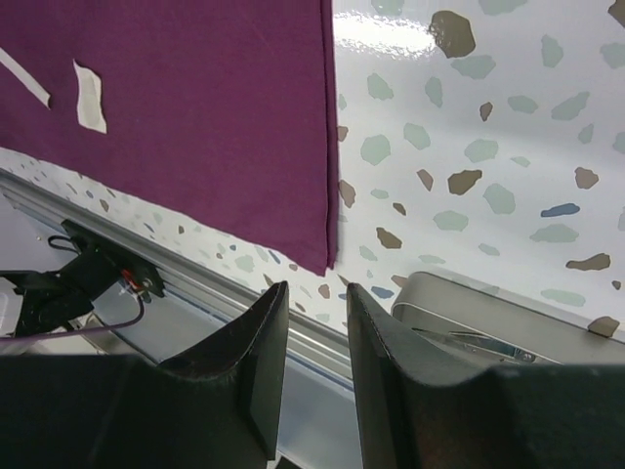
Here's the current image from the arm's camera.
Q1. How far is the cloth seen at (218, 88) from the end of the gripper fingers? Answer in a sentence.
A1. The gap between the jaw tips and the cloth seen at (218, 88) is about 15.8 centimetres.

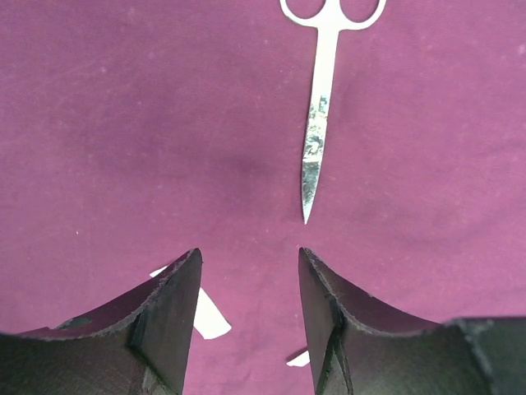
Q2. How far is the scissors seen at (329, 20) from the end of the gripper fingers? Answer in a sentence.
A2. The gap between the jaw tips and the scissors seen at (329, 20) is about 12.2 centimetres.

